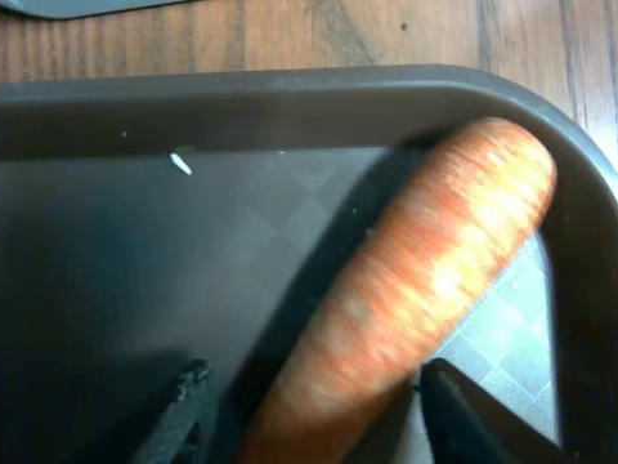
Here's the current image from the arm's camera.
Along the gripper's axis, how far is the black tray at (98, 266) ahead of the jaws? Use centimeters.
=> Something like 2 cm.
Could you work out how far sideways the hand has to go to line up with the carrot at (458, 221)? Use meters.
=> 0.03 m right to line up with the carrot at (458, 221).
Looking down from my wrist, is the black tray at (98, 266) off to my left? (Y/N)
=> Y
